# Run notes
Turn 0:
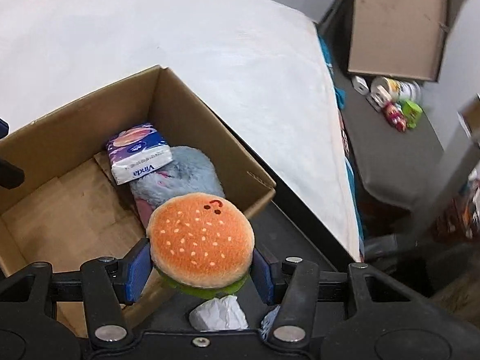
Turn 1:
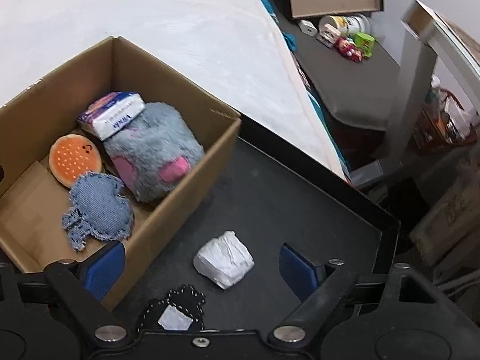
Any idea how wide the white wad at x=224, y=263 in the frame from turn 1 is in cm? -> 4.6 cm
